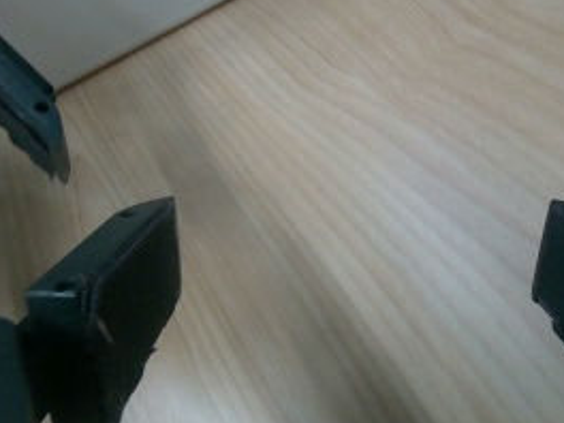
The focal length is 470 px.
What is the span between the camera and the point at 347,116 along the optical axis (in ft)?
0.666

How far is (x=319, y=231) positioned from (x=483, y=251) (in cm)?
5.8

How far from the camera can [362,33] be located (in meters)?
0.232

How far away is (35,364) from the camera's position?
0.068m

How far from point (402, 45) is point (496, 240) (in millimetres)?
112

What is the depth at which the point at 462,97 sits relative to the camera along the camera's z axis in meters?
0.193

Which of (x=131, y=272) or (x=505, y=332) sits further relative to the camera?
(x=505, y=332)

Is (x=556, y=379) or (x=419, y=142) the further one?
(x=419, y=142)

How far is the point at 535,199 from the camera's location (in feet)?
0.520

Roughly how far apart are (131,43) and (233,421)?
0.213 metres

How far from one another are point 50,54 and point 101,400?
0.232 m

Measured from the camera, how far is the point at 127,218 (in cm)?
8.9

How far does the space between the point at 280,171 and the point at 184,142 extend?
0.053 meters

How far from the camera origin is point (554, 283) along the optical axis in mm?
88

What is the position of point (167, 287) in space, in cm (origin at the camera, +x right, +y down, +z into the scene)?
(-2.2, 1.5, 9.1)

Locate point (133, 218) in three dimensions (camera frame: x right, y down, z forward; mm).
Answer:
(-27, 1, 88)

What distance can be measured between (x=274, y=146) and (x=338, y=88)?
0.043 m

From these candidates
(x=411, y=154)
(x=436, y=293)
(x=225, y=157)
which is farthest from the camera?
(x=225, y=157)

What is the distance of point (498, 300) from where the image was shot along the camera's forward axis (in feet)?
0.471

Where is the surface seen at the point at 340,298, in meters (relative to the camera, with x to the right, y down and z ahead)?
(0.020, 0.029, 0.158)

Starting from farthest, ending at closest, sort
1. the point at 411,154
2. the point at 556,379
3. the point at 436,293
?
the point at 411,154 → the point at 436,293 → the point at 556,379

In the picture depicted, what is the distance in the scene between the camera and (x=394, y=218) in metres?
0.169

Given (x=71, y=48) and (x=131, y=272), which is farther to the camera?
(x=71, y=48)
